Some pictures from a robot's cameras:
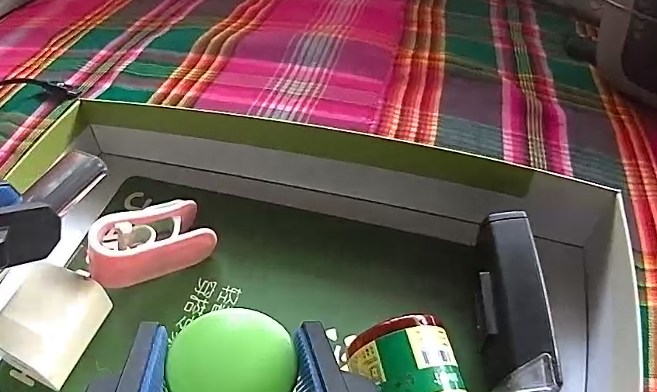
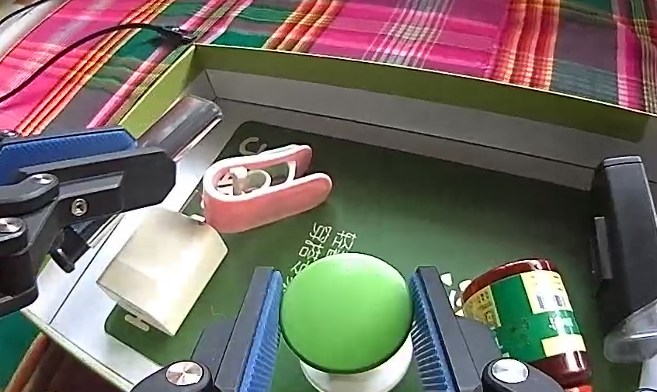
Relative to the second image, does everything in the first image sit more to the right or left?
left

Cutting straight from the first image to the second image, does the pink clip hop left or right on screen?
right

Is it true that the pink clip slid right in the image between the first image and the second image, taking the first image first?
yes

